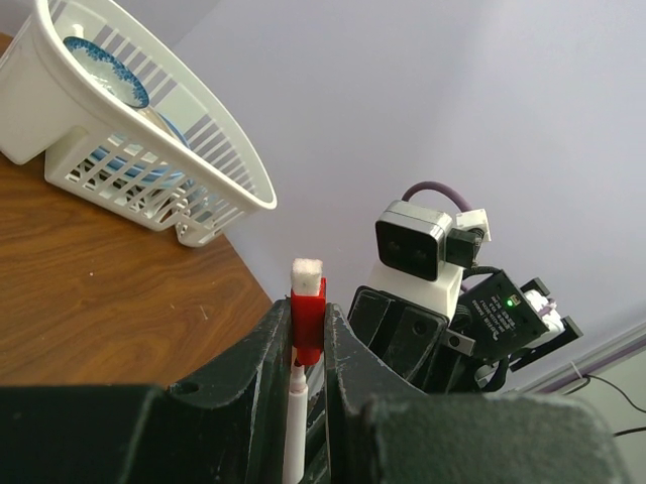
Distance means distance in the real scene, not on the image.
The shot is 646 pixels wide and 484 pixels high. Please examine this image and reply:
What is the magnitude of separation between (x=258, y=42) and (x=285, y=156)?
24.3 centimetres

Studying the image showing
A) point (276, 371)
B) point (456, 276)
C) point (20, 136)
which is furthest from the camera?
point (20, 136)

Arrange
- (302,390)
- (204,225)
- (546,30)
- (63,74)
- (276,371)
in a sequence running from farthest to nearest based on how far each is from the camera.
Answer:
(546,30)
(204,225)
(63,74)
(302,390)
(276,371)

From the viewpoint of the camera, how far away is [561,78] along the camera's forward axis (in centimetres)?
71.2

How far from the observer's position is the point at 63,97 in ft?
1.33

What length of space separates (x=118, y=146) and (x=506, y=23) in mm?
696

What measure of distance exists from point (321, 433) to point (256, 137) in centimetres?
73.7

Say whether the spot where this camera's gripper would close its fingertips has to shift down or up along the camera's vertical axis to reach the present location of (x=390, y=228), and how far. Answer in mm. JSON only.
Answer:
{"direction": "up", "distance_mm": 35}

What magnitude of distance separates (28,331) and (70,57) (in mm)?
267

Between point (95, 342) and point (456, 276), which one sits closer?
point (456, 276)

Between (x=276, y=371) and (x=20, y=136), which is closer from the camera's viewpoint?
(x=276, y=371)

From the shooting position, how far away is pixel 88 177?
48.7 centimetres

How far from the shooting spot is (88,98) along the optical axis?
40.5 cm

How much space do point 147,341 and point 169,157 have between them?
0.746 feet

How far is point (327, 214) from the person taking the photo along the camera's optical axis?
0.84 m

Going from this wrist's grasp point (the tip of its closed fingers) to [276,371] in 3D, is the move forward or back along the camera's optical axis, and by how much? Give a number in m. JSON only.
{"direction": "back", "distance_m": 0.056}

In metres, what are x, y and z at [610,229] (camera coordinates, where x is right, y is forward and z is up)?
(0.526, 0.729, 0.030)

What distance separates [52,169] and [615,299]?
941 millimetres

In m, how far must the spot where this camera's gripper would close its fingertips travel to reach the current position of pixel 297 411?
0.04

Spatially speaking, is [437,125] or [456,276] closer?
[456,276]

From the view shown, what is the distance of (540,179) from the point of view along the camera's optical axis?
2.437 ft

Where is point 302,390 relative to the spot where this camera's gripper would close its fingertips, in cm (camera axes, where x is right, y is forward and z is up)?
(-0.3, 1.0, -3.4)

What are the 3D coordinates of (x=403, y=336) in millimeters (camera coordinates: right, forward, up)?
(42, 222, -51)

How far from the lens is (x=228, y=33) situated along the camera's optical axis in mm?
832

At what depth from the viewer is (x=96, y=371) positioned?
39.4 cm

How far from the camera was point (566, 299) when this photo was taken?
0.76 metres

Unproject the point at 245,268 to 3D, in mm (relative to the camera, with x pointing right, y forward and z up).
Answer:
(-172, 810, -48)
